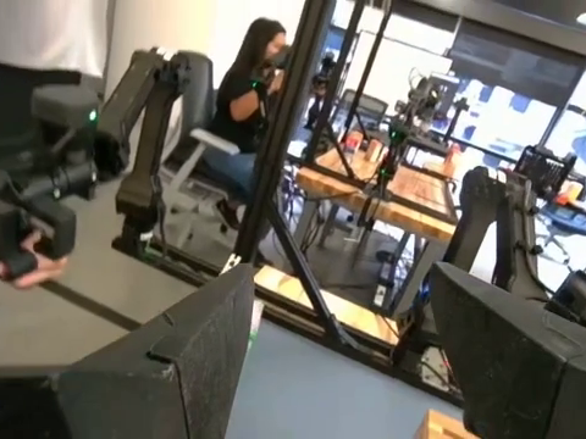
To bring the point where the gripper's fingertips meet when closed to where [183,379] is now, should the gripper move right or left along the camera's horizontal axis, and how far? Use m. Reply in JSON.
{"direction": "left", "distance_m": 0.032}

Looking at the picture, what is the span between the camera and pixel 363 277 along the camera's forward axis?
258.6 cm

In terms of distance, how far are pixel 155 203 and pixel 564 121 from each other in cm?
480.2

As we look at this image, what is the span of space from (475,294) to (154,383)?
0.211 ft

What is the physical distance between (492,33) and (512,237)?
4541 mm

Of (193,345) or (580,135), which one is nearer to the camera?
(193,345)

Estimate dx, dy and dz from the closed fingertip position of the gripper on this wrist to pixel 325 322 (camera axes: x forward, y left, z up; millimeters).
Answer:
(660, -48, -180)

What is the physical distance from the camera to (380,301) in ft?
7.570

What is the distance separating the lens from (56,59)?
2340mm

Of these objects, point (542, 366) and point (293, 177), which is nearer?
point (542, 366)

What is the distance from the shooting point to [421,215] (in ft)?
5.847

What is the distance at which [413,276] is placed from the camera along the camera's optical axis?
1930 millimetres

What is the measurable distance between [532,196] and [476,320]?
1.884ft

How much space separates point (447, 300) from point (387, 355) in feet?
2.463

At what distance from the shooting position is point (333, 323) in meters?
0.765

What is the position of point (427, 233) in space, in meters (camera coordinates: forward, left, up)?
(1.719, -0.591, -0.061)

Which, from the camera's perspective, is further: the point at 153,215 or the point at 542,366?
the point at 153,215

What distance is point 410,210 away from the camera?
179.0cm

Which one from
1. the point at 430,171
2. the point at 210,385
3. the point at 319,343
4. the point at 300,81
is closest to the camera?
the point at 210,385

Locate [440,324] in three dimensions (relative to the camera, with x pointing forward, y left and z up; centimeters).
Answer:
(9.9, -3.7, -2.7)

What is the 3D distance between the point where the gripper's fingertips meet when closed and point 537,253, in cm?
49.2

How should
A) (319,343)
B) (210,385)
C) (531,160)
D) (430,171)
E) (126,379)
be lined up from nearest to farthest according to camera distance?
(126,379) → (210,385) → (319,343) → (430,171) → (531,160)

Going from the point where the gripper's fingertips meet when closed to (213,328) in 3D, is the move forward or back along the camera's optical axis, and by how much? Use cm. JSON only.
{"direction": "back", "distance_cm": 3.4}

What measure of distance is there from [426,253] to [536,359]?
6.174 feet

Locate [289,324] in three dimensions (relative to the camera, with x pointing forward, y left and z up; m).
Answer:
(0.795, 0.005, -0.210)

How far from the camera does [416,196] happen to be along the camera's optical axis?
6.681 ft

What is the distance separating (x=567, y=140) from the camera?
423.5 cm
